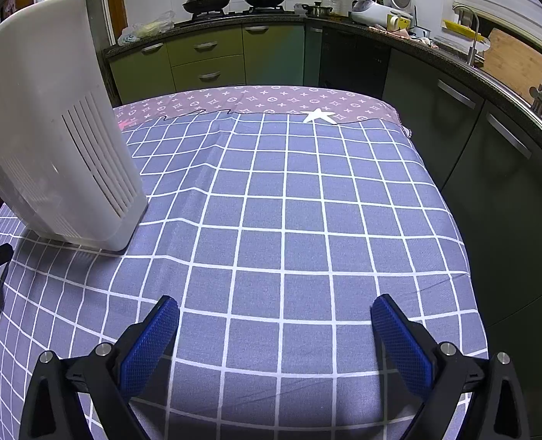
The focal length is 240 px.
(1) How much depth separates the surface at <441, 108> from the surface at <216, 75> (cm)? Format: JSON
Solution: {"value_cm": 86.1}
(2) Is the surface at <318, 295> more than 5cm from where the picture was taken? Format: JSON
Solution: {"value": true}
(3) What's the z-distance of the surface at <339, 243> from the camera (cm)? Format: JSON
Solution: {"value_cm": 13.7}
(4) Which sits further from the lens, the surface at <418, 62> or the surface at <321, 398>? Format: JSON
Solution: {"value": "surface at <418, 62>"}
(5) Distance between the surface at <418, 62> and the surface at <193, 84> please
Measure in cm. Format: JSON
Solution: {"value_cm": 135.2}
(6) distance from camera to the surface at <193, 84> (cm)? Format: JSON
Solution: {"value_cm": 133.9}
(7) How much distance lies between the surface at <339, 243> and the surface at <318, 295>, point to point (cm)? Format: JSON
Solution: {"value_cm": 3.6}
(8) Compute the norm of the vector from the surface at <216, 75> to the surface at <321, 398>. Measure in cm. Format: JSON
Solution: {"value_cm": 167.0}
